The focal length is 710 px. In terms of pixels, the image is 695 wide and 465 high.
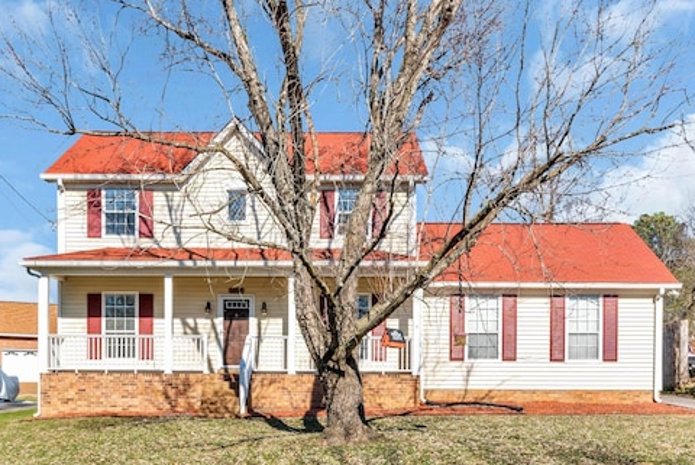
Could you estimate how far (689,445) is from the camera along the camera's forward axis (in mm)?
11100

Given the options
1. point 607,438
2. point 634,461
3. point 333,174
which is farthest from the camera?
point 333,174

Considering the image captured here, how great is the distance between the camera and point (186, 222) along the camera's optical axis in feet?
59.2

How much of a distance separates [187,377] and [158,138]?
688 centimetres

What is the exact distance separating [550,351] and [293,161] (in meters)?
9.50

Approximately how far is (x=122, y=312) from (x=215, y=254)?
307cm

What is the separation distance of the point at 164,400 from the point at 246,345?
7.07ft

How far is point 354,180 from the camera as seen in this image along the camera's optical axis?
1462cm

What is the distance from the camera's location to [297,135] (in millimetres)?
11332

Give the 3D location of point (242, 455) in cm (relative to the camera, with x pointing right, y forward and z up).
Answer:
(-152, 1024, -323)

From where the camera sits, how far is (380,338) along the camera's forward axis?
17.0 meters

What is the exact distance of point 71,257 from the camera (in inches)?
629

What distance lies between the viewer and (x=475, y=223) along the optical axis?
9.11 meters

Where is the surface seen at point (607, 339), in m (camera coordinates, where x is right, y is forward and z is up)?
(6.36, 17.60, -2.63)

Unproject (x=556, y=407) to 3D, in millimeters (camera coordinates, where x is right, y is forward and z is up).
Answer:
(4830, 16533, -4049)

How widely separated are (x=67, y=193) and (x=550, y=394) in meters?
13.1

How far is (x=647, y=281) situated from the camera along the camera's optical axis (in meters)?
17.4

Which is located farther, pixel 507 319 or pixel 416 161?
pixel 507 319

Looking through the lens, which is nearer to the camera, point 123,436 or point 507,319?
point 123,436

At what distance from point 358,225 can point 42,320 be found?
28.1 feet

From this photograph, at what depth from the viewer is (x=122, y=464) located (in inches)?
386

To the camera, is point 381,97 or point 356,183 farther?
point 356,183

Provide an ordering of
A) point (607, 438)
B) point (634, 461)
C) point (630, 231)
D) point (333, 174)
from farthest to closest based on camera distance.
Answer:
1. point (630, 231)
2. point (333, 174)
3. point (607, 438)
4. point (634, 461)
